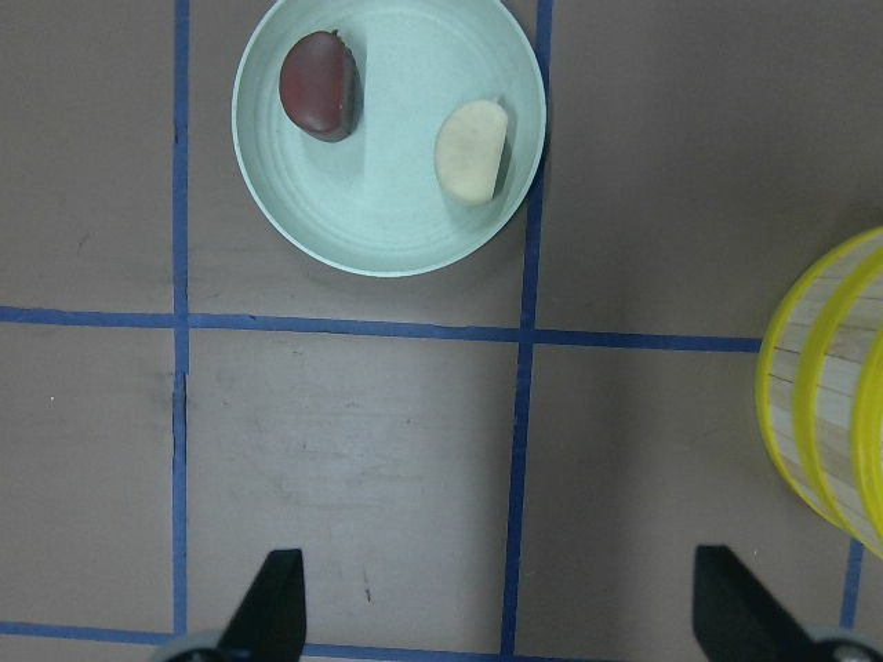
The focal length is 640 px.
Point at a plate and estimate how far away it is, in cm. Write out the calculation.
Pixel: (360, 203)
Endpoints: (233, 138), (544, 138)
Apparent size = 544 − 233 = 311 px
True size ≈ 19.7 cm
Distance = focal length × true size / apparent size = 640 × 19.7 / 311 = 40.5 cm
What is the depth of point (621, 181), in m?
0.42
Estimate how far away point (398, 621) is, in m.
0.46
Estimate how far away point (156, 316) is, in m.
0.45
